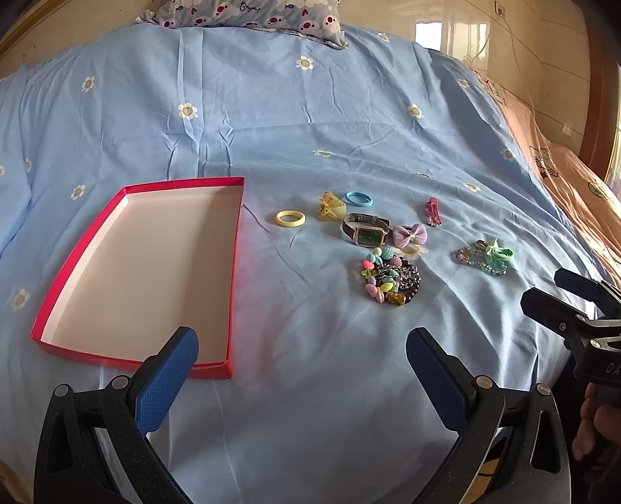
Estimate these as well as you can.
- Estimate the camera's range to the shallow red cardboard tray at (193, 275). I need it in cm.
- 23.1 centimeters
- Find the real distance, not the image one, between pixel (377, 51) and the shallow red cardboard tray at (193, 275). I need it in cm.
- 76.3 centimeters
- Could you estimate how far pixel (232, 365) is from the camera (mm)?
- 164 millimeters
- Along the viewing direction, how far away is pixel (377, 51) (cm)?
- 53.8 centimeters
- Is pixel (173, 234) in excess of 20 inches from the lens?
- No
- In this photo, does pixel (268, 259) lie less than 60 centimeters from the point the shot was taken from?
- Yes
